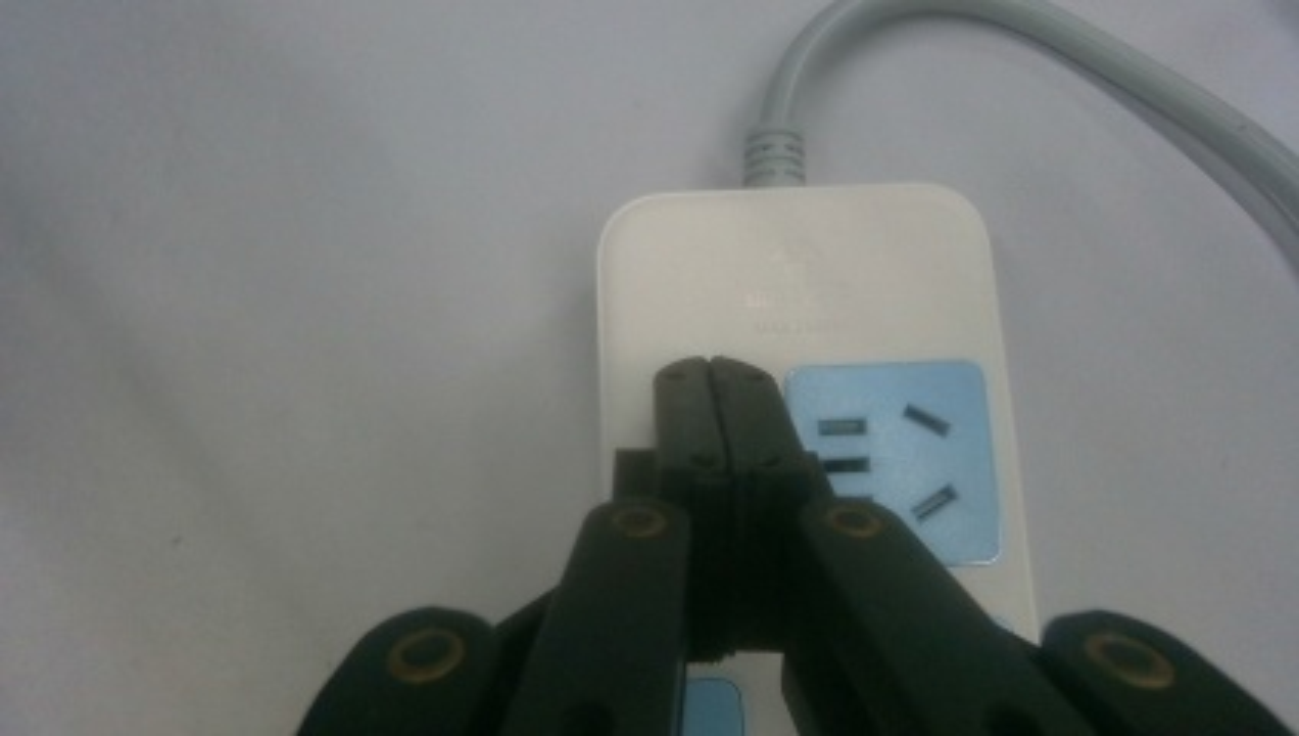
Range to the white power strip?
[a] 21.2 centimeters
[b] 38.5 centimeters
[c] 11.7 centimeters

c

